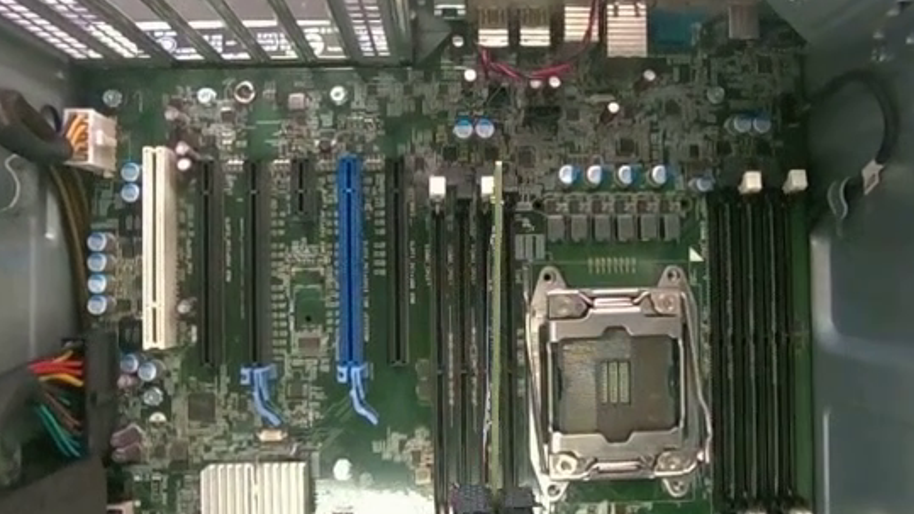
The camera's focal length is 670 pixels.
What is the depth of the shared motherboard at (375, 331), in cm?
29.9
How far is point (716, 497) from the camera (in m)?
0.296
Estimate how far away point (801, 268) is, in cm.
30.2
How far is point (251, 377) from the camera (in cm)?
28.1
